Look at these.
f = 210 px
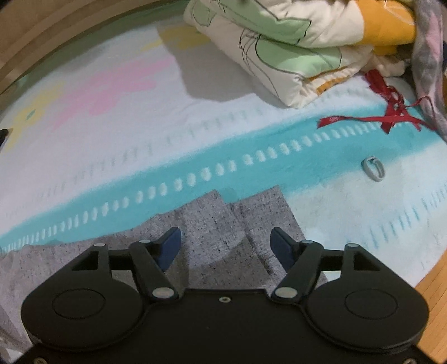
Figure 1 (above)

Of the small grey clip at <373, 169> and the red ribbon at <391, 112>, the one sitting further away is the red ribbon.
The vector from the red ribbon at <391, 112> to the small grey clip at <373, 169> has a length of 14.8 centimeters.
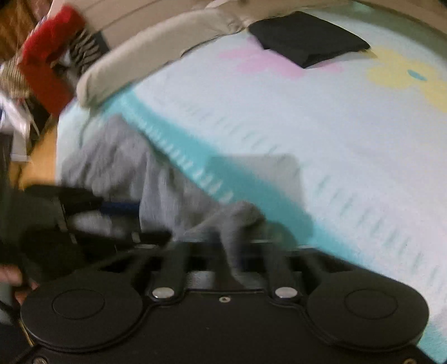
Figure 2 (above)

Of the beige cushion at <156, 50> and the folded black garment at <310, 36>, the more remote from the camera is the beige cushion.
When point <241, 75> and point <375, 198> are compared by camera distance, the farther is point <241, 75>.
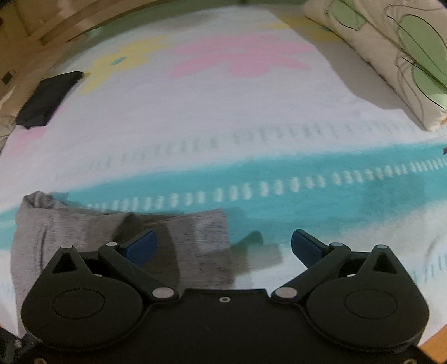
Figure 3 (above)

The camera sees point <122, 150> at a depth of 30.0 centimeters.
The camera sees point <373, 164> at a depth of 23.1 centimeters.
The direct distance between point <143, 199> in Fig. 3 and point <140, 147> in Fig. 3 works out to 8.9 centimeters.
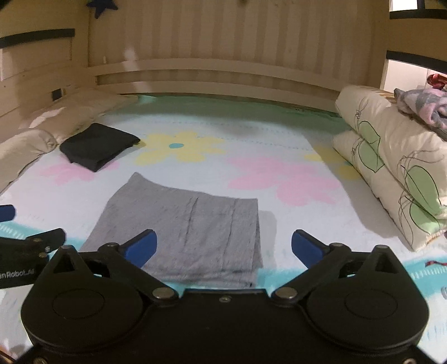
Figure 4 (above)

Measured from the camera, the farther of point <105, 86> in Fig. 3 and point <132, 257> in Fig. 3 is point <105, 86> in Fig. 3.
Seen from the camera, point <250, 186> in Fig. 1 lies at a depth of 23.6 centimeters.
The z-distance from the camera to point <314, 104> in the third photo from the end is 28.8 centimeters.
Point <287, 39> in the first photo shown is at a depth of 21.3 centimeters.
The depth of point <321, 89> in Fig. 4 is 109.3 centimeters.
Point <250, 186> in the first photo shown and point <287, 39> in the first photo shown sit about 19.4 centimeters from each other.
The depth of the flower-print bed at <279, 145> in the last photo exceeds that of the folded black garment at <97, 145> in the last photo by 11.8 centimeters.
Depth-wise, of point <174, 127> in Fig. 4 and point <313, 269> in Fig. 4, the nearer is point <313, 269> in Fig. 4.
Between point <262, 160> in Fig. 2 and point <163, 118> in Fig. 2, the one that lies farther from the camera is point <163, 118> in Fig. 2.
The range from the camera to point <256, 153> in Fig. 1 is 25.8 centimeters.
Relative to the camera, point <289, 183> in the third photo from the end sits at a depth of 22.5 centimeters.
